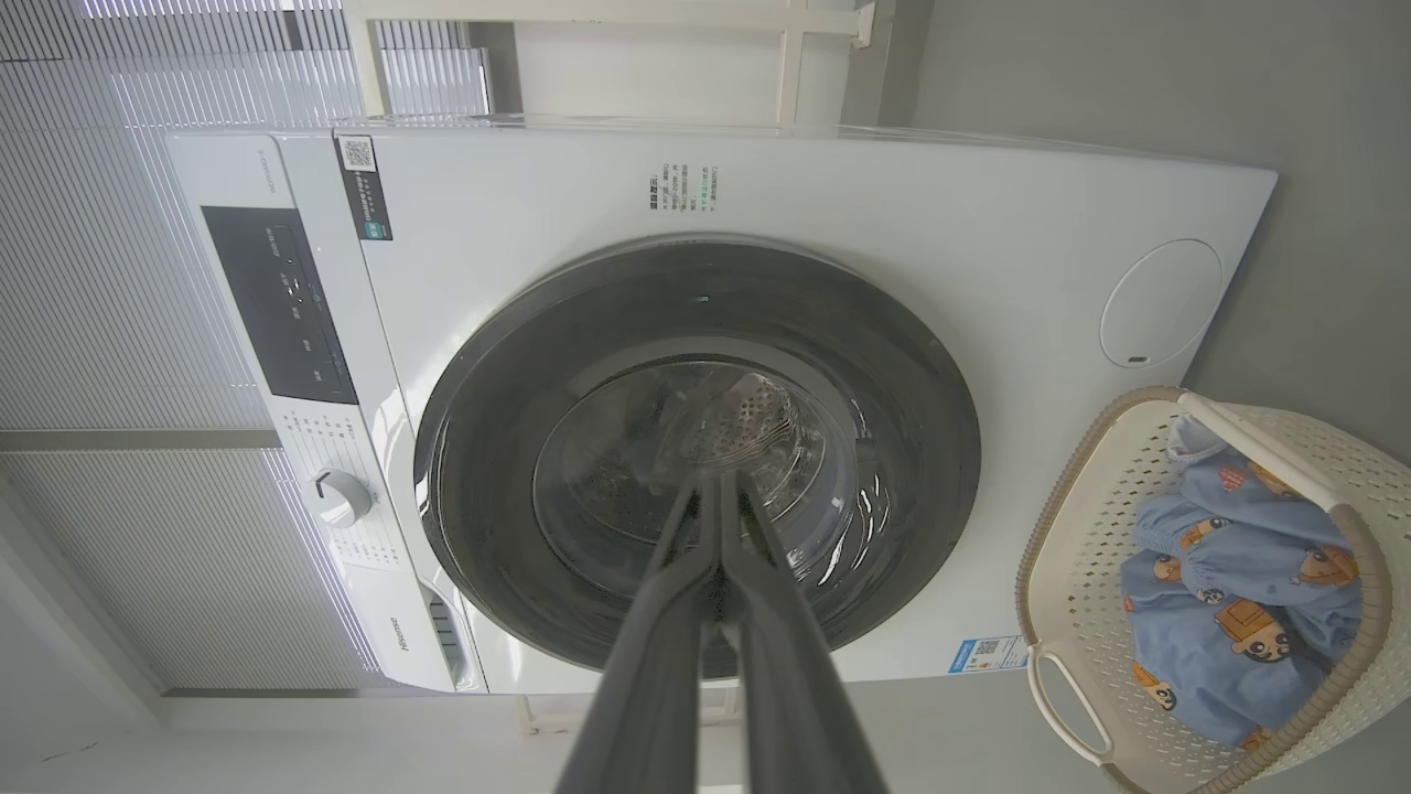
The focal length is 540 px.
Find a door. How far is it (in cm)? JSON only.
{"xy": [904, 364], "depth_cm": 40.6}
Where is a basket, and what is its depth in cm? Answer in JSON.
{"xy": [1058, 575], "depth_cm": 53.2}
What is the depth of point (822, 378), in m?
0.431
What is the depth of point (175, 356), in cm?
141.4
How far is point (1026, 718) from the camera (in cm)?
75.1
